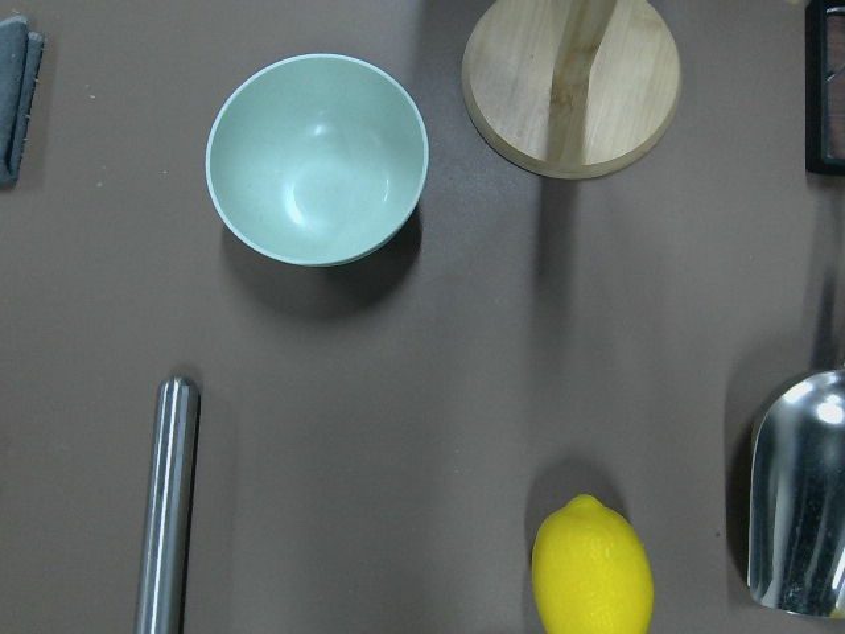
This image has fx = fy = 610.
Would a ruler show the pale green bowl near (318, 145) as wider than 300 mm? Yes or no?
no
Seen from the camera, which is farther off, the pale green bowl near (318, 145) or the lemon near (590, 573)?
the pale green bowl
